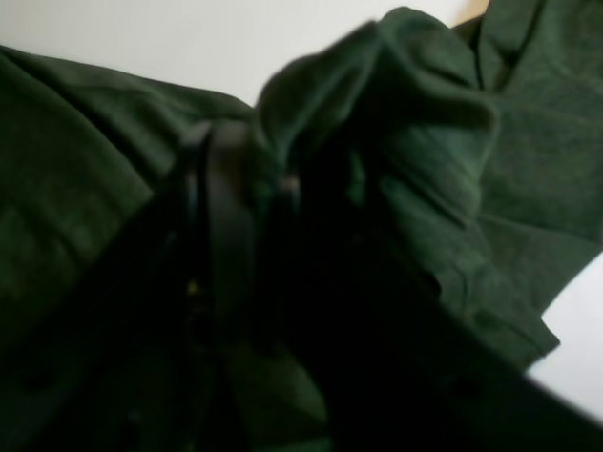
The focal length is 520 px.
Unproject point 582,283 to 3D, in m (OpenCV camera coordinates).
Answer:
(0.128, 0.026, 0.256)

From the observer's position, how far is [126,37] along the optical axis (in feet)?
0.915

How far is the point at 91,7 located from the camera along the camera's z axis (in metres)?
0.284

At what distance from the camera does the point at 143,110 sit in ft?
0.870

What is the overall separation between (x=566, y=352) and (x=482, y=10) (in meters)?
0.185

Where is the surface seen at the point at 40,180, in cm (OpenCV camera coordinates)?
(-13.2, -2.3, 25.2)

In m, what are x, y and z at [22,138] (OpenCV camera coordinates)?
(-0.146, -0.045, 0.258)

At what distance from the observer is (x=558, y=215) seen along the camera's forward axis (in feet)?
0.811

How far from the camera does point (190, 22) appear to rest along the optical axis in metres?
0.283

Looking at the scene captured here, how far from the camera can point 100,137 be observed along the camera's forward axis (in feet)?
0.851

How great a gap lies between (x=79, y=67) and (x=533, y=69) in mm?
231

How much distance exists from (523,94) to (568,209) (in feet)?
0.183

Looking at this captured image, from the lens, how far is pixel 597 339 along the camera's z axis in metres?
0.250

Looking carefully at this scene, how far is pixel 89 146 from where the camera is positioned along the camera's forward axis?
10.12 inches

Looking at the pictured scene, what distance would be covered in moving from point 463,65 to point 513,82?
0.079 feet

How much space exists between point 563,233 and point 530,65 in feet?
0.261

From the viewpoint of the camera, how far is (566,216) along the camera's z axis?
248mm
